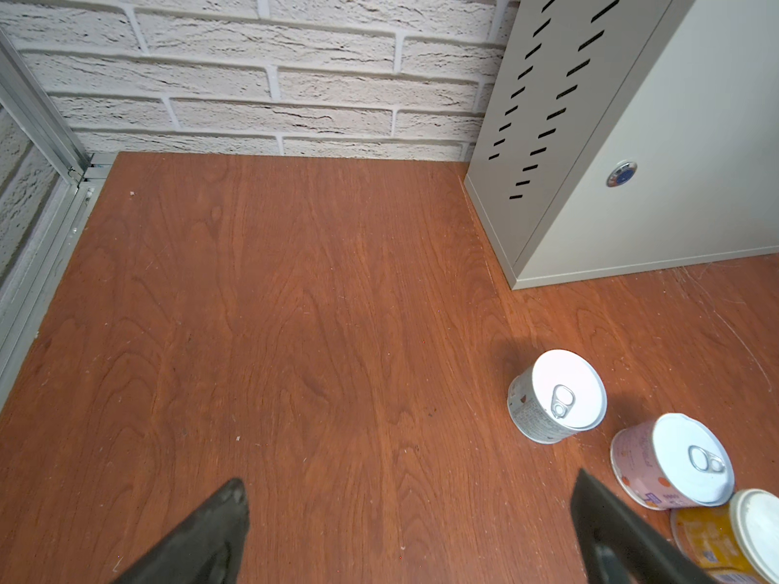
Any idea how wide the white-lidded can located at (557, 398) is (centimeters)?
9.5 cm

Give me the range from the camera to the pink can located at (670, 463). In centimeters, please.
That's 29.7 cm.

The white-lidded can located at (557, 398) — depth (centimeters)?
About 31.6 cm from the camera.

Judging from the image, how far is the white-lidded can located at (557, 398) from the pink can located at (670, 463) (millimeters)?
110 mm or so.

